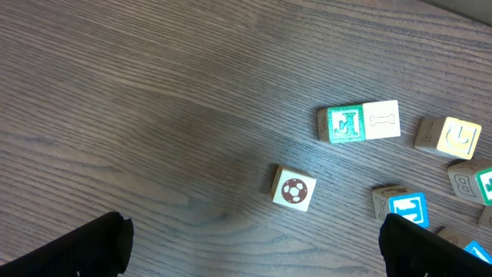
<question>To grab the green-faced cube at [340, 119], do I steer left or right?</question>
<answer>That's right.</answer>
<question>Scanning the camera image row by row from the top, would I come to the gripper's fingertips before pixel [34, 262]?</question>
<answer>Yes.</answer>
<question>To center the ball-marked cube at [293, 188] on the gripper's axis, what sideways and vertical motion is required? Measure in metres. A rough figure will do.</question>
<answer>The gripper should go 0.04 m to the right and 0.06 m down.</answer>
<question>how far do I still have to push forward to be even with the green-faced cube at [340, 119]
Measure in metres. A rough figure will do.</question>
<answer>Roughly 0.12 m.</answer>
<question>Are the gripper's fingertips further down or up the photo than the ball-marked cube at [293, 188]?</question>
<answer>The gripper's fingertips are further down in the photo.</answer>
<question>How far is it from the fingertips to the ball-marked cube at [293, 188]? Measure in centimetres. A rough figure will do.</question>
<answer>The gap is 12 cm.</answer>
